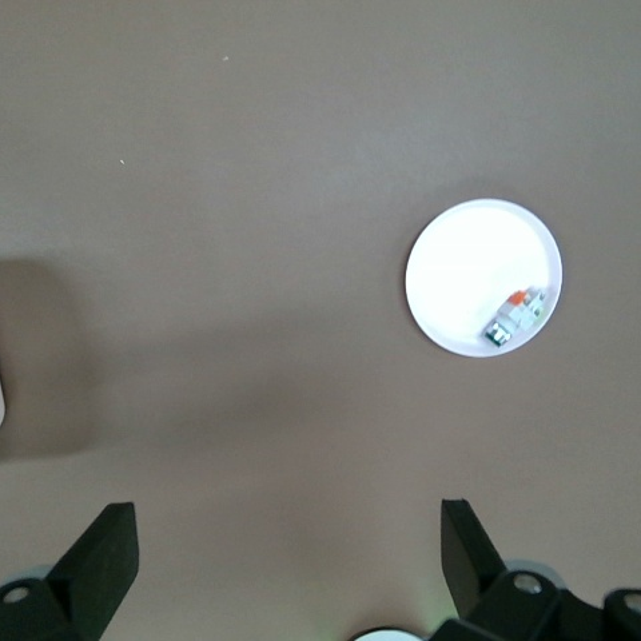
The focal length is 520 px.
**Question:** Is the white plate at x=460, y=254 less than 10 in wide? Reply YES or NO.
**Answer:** YES

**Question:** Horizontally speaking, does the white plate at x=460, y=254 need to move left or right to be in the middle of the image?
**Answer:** Left

